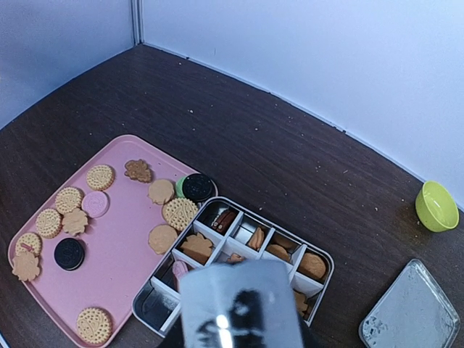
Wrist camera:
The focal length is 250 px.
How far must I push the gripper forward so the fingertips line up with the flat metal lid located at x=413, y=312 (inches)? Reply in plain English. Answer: To be level with the flat metal lid located at x=413, y=312, the gripper must still advance 4.2 inches.
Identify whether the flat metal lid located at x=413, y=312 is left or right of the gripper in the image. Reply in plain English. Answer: The flat metal lid located at x=413, y=312 is positioned to the gripper's right.
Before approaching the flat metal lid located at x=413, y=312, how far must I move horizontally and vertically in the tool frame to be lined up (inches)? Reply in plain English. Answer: The sideways and vertical offset from the gripper's axis to the flat metal lid located at x=413, y=312 is 11.4 inches to the right and 9.3 inches down.
